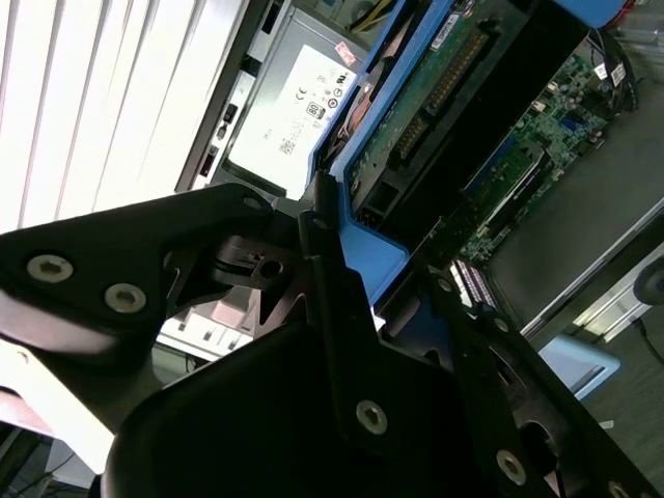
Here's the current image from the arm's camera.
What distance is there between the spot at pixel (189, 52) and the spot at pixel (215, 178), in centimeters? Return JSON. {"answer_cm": 19.0}
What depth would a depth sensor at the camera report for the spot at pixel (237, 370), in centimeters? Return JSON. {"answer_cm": 6.9}
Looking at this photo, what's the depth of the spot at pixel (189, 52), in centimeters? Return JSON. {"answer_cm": 41.7}
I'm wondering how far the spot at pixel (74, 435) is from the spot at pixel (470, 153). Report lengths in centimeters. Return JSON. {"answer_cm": 11.9}
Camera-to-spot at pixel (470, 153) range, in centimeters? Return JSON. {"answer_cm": 12.6}
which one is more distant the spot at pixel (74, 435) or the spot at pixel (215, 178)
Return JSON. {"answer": "spot at pixel (215, 178)"}
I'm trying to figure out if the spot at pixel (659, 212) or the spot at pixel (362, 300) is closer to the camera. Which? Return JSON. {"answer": "spot at pixel (362, 300)"}
